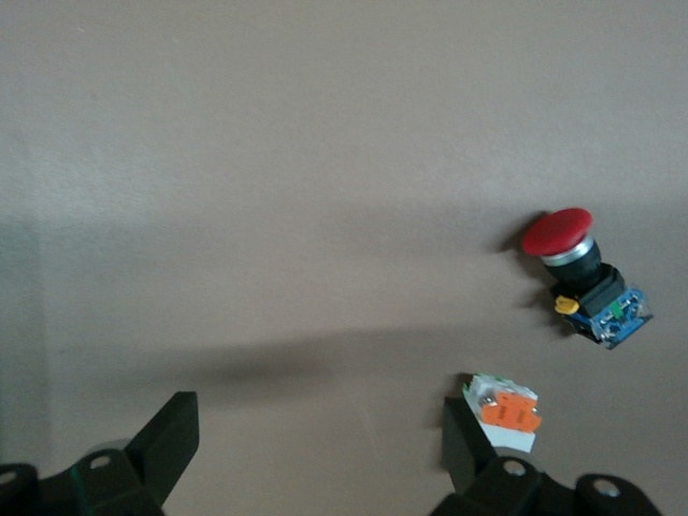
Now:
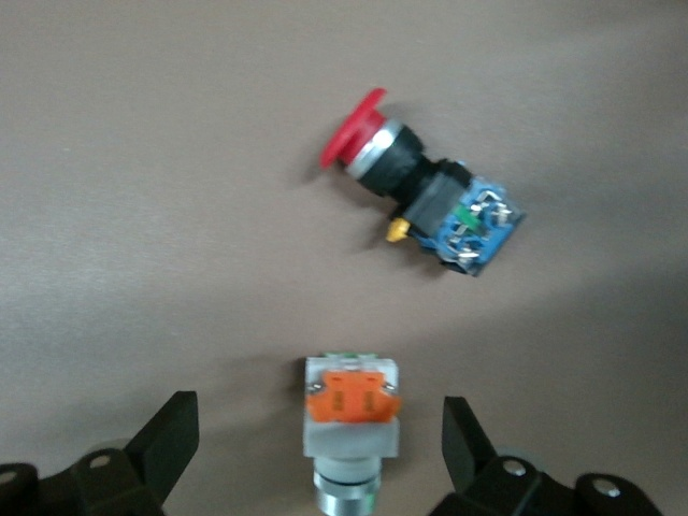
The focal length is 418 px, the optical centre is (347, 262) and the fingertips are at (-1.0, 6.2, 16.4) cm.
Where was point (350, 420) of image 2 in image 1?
[506, 426]
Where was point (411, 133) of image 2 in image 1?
[597, 246]
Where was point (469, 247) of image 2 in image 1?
[609, 329]
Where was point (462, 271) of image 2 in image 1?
[596, 341]
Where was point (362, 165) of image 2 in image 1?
[561, 260]
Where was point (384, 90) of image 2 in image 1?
[591, 216]
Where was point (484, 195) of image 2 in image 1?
[631, 296]
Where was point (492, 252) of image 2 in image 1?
[625, 335]
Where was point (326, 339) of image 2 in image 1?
[477, 362]
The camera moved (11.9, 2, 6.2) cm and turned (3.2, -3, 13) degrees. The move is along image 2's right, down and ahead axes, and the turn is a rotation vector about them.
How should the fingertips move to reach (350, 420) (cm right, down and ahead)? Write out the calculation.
Match in image 1: (506, 426)
Lens distortion: small
Without the rotation = (506, 426) rotated by (-3.2, 3, -13) degrees = (573, 413)
Parallax in x = 573 − 350 = 223 px
Pixels from centre = 573 − 347 = 226 px
Depth = (focal length × move right − pixels from centre × move ahead) ÷ parallax = (418 × 11.9 − 226 × 6.2) ÷ 223 = (4974.2 − 1401.2) ÷ 223 = 3573 ÷ 223 = 16.0 cm
Right of the camera = (x − centre x) × depth ÷ focal length = (350 − 347) × 16.0 ÷ 418 = 0.1 cm
Down from the camera = (y − centre y) × depth ÷ focal length = (420 − 262) × 16.0 ÷ 418 = 6.0 cm
Offset = (right, down, depth) − fingertips = (0.1, 6.0, 16.0) − (-1.0, 6.2, 16.4) = (1.1, -0.2, -0.4) cm
Would the fingertips close on that exact spot? yes
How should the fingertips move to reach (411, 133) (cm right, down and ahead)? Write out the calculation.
Match in image 1: (597, 246)
Lens distortion: small
Without the rotation = (597, 246) rotated by (-3.2, 3, -13) degrees = (619, 209)
Parallax in x = 619 − 411 = 208 px
Pixels from centre = 619 − 347 = 272 px
Depth = (focal length × move right − pixels from centre × move ahead) ÷ parallax = (418 × 11.9 − 272 × 6.2) ÷ 208 = (4974.2 − 1686.4) ÷ 208 = 3287.8 ÷ 208 = 15.8 cm
Right of the camera = (x − centre x) × depth ÷ focal length = (411 − 347) × 15.8 ÷ 418 = 2.4 cm
Down from the camera = (y − centre y) × depth ÷ focal length = (133 − 262) × 15.8 ÷ 418 = -4.9 cm
Offset = (right, down, depth) − fingertips = (2.4, -4.9, 15.8) − (-1.0, 6.2, 16.4) = (3.4, -11.1, -0.6) cm
Would the fingertips close on that exact spot? no
